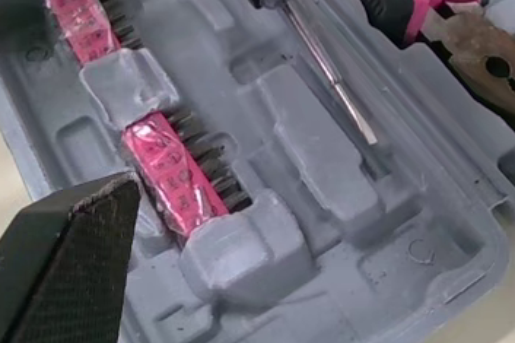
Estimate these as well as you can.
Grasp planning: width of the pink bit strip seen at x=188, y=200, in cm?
Around 1.7cm.

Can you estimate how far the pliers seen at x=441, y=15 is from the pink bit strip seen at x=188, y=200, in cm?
Around 12.3cm.

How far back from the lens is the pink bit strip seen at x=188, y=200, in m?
Around 0.185m.

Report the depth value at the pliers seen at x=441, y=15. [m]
Around 0.226m.

